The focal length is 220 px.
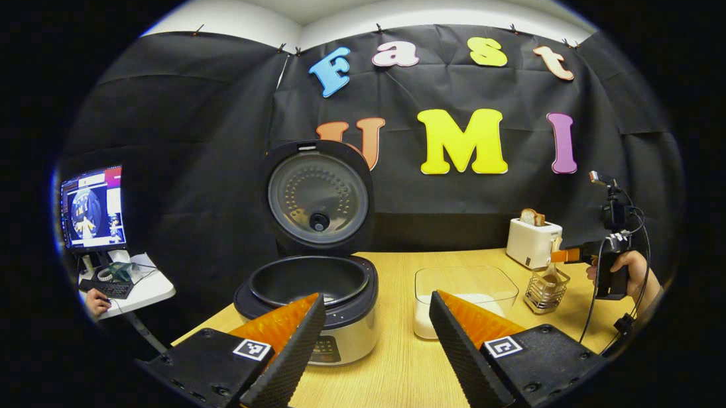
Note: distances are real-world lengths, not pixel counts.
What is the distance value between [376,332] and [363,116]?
0.846m

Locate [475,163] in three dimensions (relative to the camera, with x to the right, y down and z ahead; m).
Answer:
(0.401, -0.170, 0.665)

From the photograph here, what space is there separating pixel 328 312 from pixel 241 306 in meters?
0.119

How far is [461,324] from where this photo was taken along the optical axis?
8.5 cm

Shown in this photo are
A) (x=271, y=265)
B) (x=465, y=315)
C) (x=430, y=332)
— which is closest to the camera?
(x=465, y=315)

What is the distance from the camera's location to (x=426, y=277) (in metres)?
0.389

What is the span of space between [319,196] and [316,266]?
5.86 inches

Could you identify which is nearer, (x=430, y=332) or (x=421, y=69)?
(x=430, y=332)

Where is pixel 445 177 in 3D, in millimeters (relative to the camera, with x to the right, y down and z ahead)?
(299, -113, 721)

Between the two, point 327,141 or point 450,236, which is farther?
point 450,236

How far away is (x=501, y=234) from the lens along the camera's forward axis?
674 millimetres

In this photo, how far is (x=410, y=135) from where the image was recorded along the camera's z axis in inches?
29.80

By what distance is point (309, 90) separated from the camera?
88.0cm

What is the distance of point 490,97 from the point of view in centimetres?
59.8

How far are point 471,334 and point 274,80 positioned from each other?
128.0cm

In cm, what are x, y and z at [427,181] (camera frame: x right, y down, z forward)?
(23.6, -9.7, 74.5)

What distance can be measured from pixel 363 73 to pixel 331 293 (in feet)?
3.223

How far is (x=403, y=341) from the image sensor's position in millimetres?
289

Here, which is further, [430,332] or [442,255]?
[442,255]

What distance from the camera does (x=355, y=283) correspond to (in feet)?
1.076

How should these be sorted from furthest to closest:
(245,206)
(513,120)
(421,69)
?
(245,206)
(421,69)
(513,120)

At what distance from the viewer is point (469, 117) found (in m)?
0.646

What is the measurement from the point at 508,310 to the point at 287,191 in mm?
463
